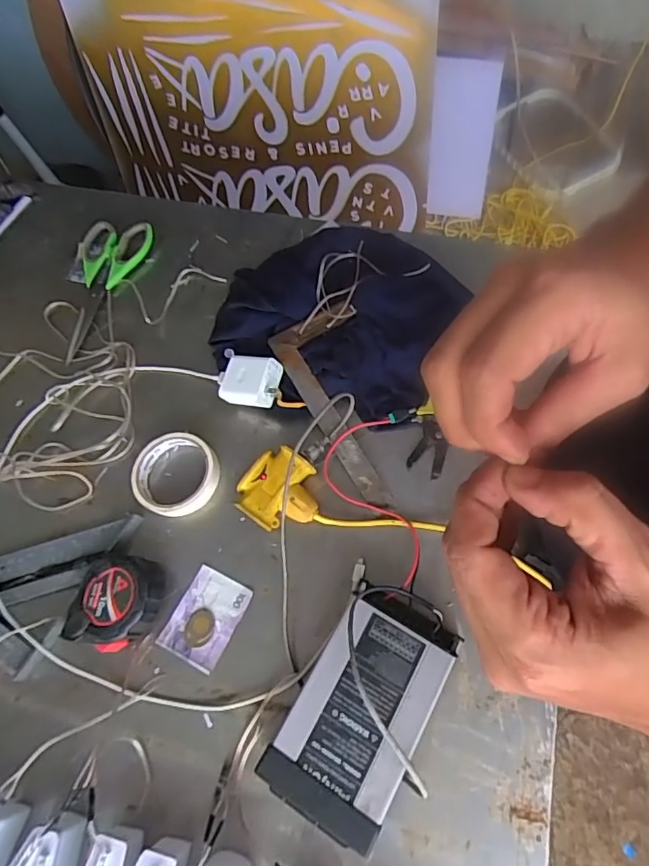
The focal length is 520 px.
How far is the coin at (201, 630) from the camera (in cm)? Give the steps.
Opposite edges: (199, 608), (199, 647)
Actual span across the line of sight ≈ 4.0 cm
Apparent span = 647 - 608 = 39 px
Distance = focal length * actual span / apparent span = 520 * 4.0 / 39 = 53.3 cm
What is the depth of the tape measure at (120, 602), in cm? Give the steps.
Opposite edges: (136, 556), (104, 652)
Actual span across the line of sight ≈ 10.1 cm
Apparent span = sqrt((136 - 104)^2 + (652 - 556)^2) = 101 px
Distance = focal length * actual span / apparent span = 520 * 10.1 / 101 = 52.0 cm
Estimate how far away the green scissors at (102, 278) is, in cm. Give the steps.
Opposite edges: (154, 231), (66, 353)
Actual span across the line of sight ≈ 20.7 cm
Apparent span = sqrt((154 - 66)^2 + (353 - 231)^2) = 150 px
Distance = focal length * actual span / apparent span = 520 * 20.7 / 150 = 71.8 cm
